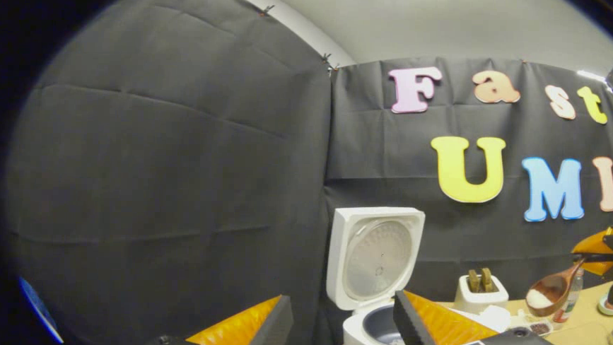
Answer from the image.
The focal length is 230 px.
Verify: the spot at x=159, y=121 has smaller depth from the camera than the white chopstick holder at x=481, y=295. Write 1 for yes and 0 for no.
0
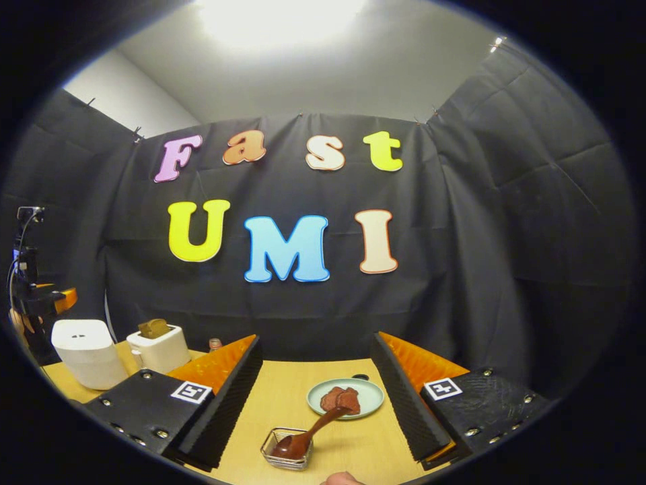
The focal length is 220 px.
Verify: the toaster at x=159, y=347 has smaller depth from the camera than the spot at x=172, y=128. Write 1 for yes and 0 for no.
1
